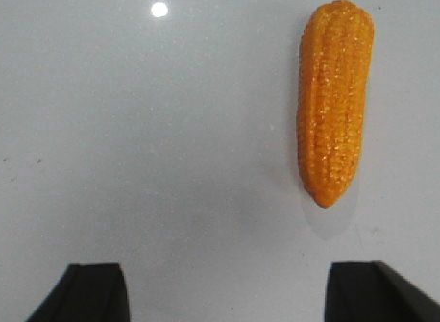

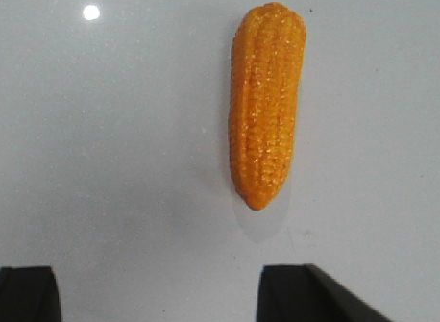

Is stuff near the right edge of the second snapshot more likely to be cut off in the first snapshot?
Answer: yes
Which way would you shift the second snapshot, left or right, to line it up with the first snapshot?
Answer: right
